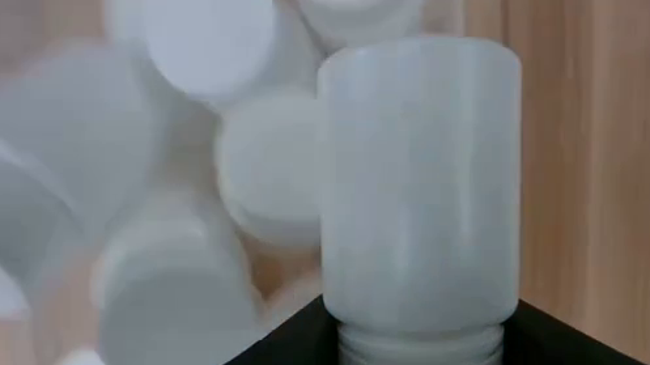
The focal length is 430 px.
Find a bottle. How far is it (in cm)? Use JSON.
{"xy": [419, 94], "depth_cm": 6.8}
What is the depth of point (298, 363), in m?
0.07
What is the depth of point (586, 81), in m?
0.17
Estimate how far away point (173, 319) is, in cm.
11.0
